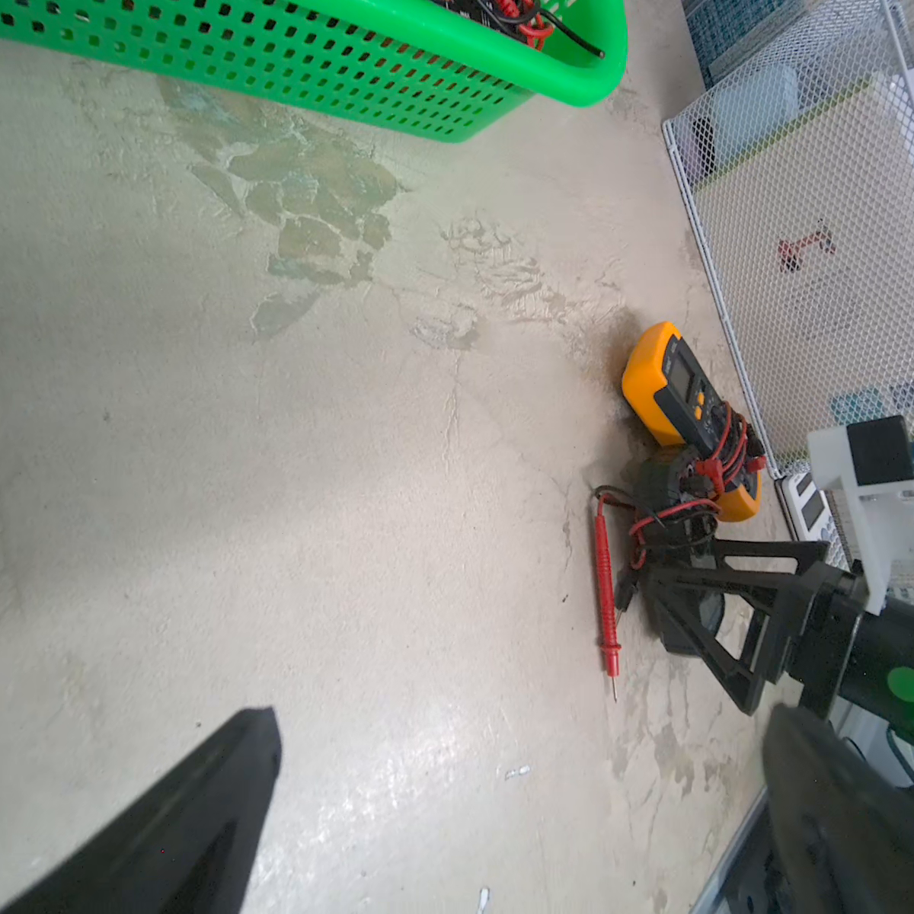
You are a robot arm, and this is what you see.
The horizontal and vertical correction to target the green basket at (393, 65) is 55 millimeters left and 124 millimeters up.
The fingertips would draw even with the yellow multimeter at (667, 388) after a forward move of 247 millimeters.
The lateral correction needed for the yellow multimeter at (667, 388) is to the right.
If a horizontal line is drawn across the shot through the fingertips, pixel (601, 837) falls below it.
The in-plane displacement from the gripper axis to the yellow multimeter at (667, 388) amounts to 92 millimeters right and 31 millimeters down.
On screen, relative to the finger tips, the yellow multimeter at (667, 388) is higher.
